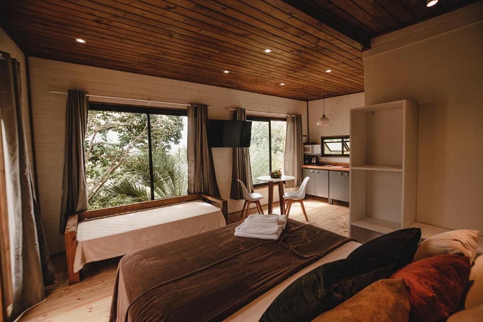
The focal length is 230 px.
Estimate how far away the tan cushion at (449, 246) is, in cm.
122.1
